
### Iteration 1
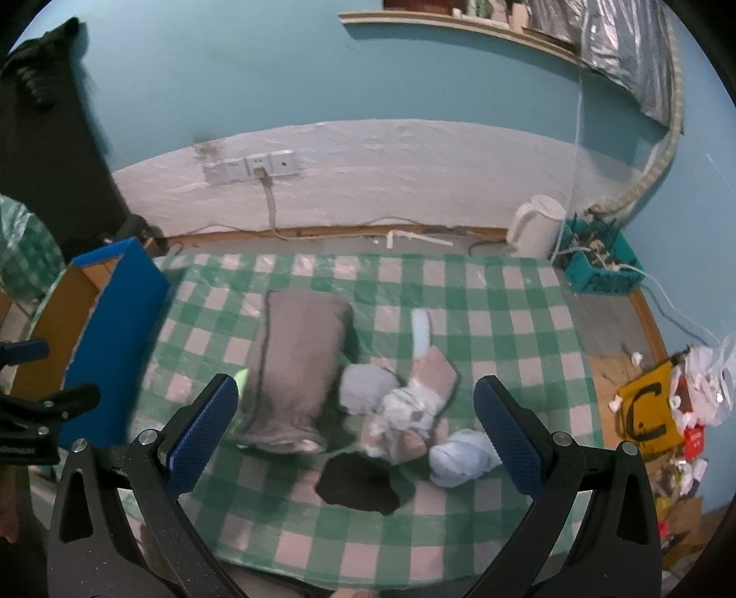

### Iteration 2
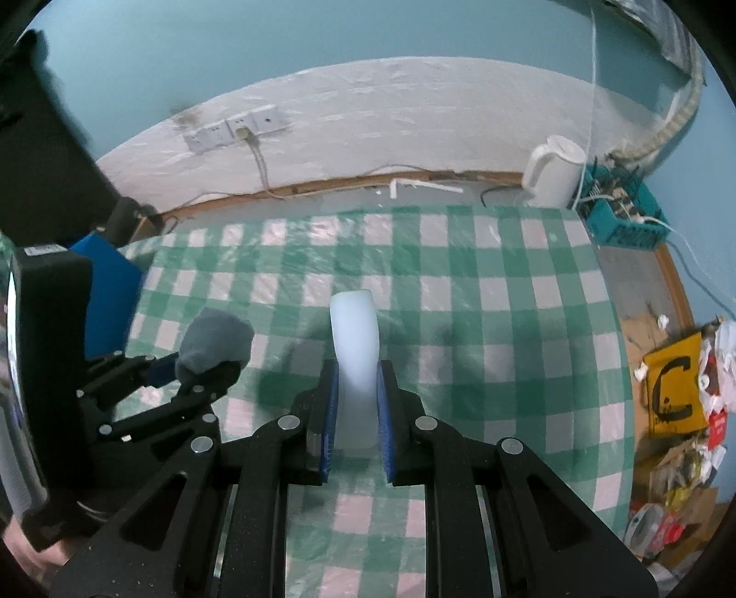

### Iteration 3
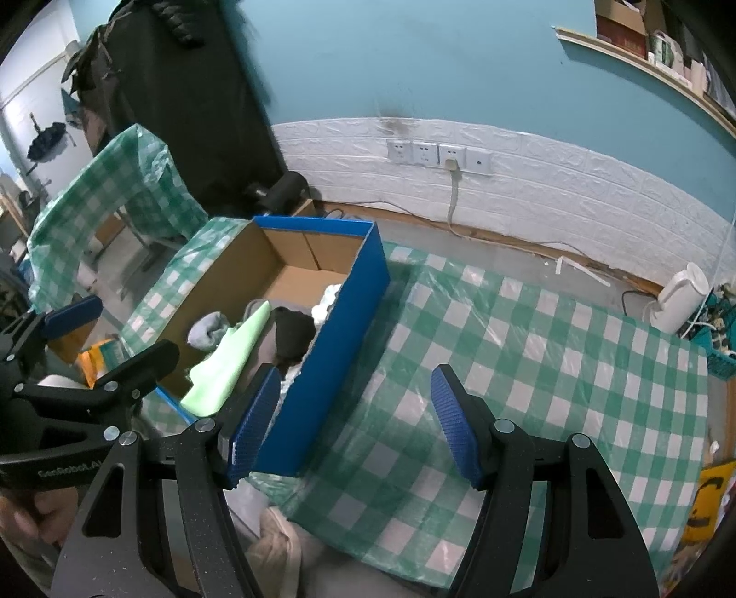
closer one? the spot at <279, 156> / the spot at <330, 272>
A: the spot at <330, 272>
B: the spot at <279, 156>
A
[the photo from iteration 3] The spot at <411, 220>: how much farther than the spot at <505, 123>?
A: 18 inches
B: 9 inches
A
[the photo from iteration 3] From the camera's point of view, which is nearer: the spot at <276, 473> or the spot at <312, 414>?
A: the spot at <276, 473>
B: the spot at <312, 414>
A
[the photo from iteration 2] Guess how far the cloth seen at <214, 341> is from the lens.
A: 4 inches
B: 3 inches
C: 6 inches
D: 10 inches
C
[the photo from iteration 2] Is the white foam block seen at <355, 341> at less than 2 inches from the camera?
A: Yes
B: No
B
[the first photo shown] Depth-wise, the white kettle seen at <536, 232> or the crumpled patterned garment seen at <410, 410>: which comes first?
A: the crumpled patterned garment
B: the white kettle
A
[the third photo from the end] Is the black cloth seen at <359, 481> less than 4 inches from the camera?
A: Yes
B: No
B
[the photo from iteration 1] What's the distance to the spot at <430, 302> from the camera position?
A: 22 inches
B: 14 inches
B
